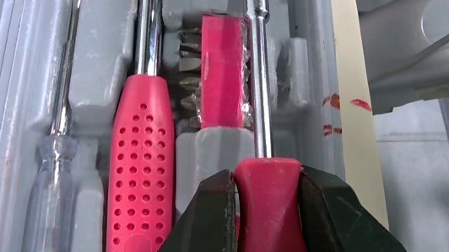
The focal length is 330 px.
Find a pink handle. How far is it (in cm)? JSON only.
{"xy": [141, 187], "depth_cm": 10.9}
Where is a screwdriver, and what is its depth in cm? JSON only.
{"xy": [45, 250], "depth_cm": 10.7}
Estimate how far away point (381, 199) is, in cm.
13.9
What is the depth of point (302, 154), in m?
0.13
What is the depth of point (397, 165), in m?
0.87
